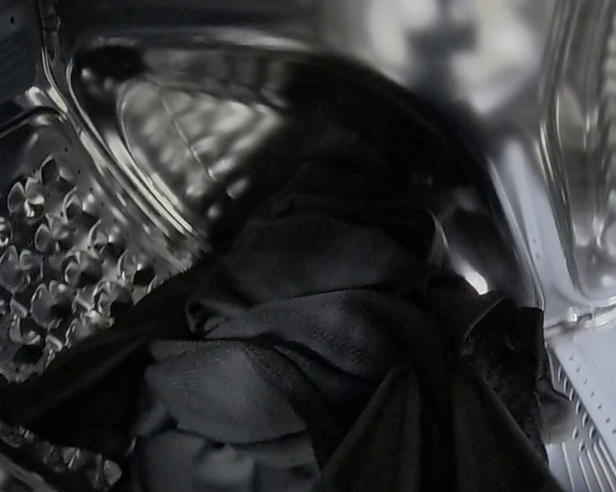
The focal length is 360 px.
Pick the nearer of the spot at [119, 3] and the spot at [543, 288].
the spot at [119, 3]
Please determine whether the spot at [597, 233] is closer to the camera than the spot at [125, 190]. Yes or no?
yes
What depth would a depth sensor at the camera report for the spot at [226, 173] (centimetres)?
24.0 cm
